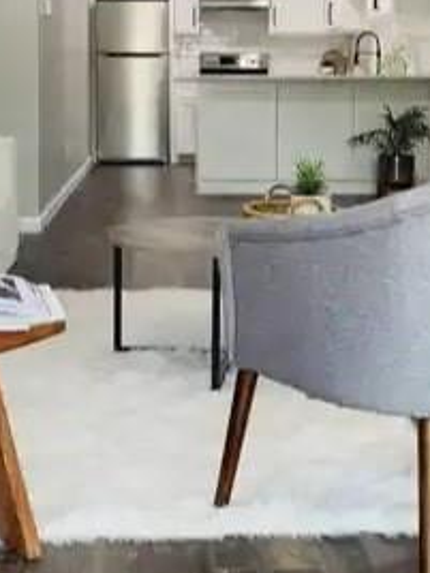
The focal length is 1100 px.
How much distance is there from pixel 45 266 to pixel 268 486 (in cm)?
289

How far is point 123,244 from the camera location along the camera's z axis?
3.27 m

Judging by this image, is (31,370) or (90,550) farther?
(31,370)

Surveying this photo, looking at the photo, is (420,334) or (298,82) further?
(298,82)

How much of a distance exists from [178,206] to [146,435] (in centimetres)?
485

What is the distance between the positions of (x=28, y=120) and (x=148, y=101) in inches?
215

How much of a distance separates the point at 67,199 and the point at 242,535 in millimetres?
5860

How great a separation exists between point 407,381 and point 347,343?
0.12 meters

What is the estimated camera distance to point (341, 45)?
1048 cm

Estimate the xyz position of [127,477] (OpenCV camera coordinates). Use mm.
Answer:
(-184, 397, 2360)

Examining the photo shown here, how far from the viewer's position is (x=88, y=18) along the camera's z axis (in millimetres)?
10495

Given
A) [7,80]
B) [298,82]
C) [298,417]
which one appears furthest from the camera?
[298,82]

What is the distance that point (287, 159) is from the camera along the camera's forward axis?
807 cm

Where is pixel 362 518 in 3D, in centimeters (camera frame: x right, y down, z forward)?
(28, 44, 216)

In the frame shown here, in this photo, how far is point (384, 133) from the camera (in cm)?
793

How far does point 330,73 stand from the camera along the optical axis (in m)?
8.47

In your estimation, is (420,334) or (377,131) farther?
(377,131)

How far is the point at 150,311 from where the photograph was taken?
4.01 meters

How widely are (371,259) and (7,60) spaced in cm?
460

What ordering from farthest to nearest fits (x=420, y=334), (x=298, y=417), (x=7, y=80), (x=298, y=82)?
(x=298, y=82) > (x=7, y=80) > (x=298, y=417) > (x=420, y=334)

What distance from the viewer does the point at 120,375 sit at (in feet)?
10.3

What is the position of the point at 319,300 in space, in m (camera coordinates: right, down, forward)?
(0.18, 0.02, 1.91)

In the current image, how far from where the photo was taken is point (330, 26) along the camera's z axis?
10.9 meters
